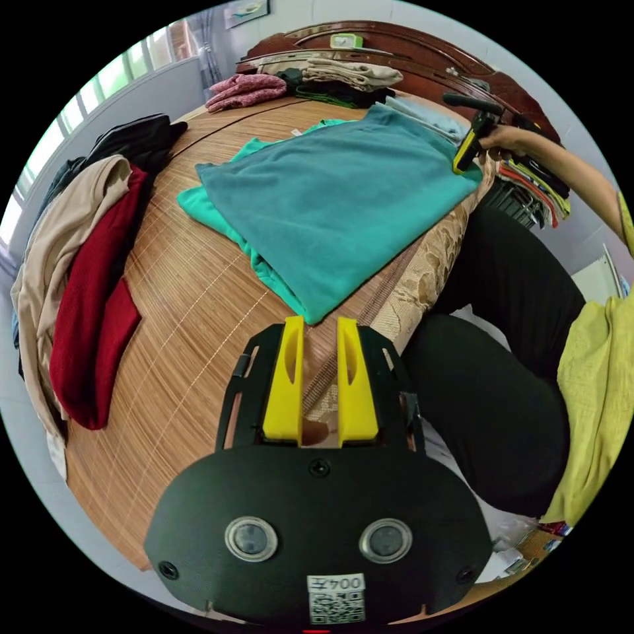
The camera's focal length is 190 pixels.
Operator: Tell me how far into the scene the point at column 232, row 211 sits, measured from the camera.
Robot: Approximately 207 mm.
Operator: Need depth of the point at column 327, row 286 from the camera.
Robot: Approximately 195 mm.
Operator: please estimate depth for the point at column 261, row 168
Robot: Approximately 229 mm.
Operator: Please compute the straight-line distance between the point at column 327, row 286 and the point at column 261, row 168.
Robot: Approximately 233 mm.
Operator: How far away from the viewer does the point at column 221, row 188 sit?
Robot: Approximately 215 mm.
